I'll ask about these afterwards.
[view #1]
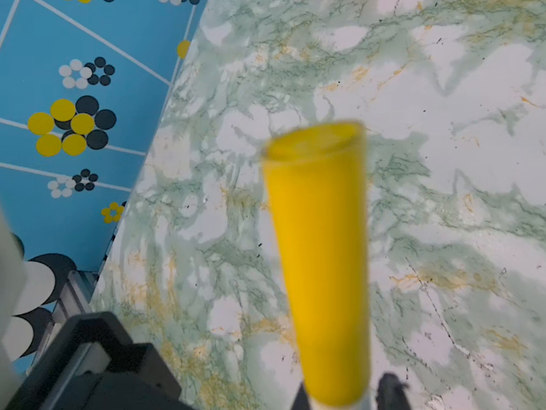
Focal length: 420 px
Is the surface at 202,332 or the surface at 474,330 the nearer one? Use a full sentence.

Of the surface at 202,332 and the surface at 474,330, the one in front from the camera's view is the surface at 474,330.

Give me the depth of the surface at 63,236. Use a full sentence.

The camera is separated from the surface at 63,236 by 0.670 m.

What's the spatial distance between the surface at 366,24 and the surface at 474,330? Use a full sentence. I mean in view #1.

The direct distance between the surface at 366,24 and the surface at 474,330 works out to 0.249 m.

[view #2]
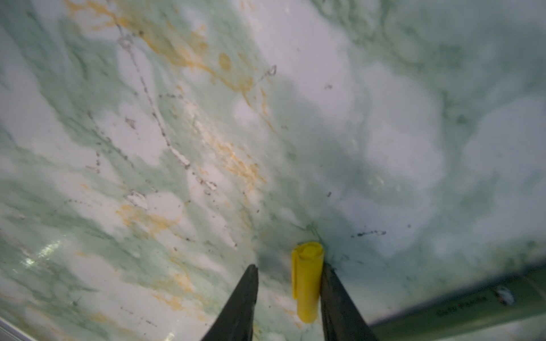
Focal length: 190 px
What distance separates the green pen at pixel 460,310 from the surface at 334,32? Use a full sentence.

The vector from the green pen at pixel 460,310 to the surface at 334,32 has a length of 0.122 m.

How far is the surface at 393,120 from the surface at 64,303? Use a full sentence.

distance from the surface at 393,120 to the surface at 64,303 is roughly 0.237 m

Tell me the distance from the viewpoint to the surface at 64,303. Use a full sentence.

The depth of the surface at 64,303 is 0.137 m.

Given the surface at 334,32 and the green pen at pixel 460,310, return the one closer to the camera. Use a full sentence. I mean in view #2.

Depth-wise, of the surface at 334,32 and the green pen at pixel 460,310, the nearer is the surface at 334,32.

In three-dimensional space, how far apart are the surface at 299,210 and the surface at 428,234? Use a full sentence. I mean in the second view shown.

The actual distance between the surface at 299,210 and the surface at 428,234 is close to 0.055 m.

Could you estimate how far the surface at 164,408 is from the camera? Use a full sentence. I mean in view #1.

The depth of the surface at 164,408 is 0.122 m.

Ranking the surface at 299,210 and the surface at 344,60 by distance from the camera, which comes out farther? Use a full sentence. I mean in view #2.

Of the surface at 299,210 and the surface at 344,60, the camera is farther from the surface at 299,210.

